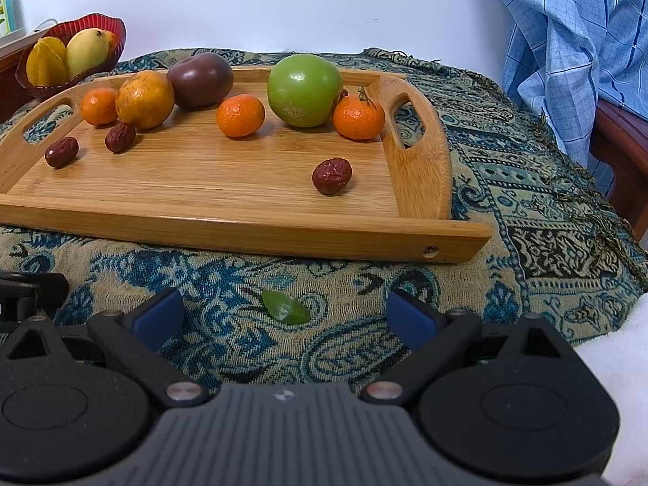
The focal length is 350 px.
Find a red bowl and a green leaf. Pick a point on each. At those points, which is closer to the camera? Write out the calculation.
Red bowl: pixel (65, 30), depth ≈ 51.5 cm
Green leaf: pixel (285, 309), depth ≈ 15.6 cm
Compare the depths: 15.6 < 51.5
Closer: green leaf
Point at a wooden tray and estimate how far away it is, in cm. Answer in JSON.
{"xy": [193, 187], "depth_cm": 21.2}
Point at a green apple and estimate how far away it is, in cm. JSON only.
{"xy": [303, 84], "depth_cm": 23.6}
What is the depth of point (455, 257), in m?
0.163
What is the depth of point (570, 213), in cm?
20.5
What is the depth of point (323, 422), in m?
0.046
